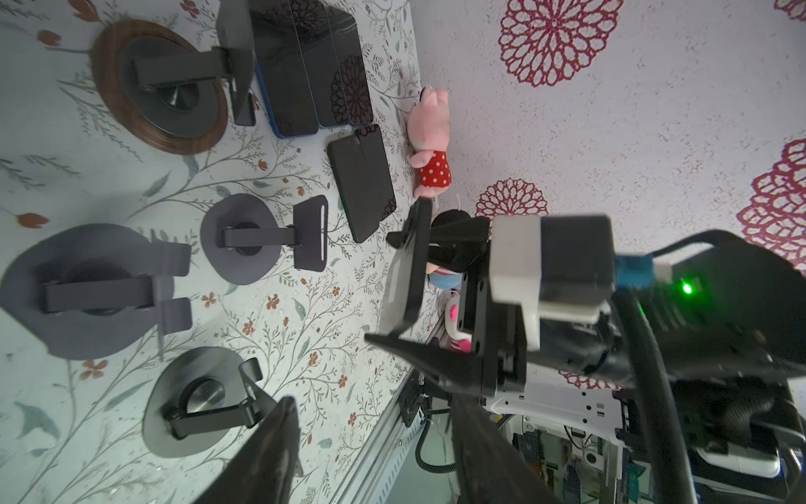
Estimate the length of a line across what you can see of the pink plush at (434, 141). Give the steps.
Real size ≈ 7.8 cm
Opposite edges: (411, 142), (449, 141)
Apparent size = √((449 - 411)² + (142 - 141)²) = 38 px
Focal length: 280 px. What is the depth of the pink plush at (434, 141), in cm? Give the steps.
Depth = focal length · real size / apparent size = 280 · 7.8 / 38 = 57.5 cm
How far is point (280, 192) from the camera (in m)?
0.326
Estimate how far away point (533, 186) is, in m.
0.681
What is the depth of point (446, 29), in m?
0.662
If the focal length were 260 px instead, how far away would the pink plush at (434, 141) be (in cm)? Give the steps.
Depth = focal length · real size / apparent size = 260 · 7.8 / 38 = 53.4 cm
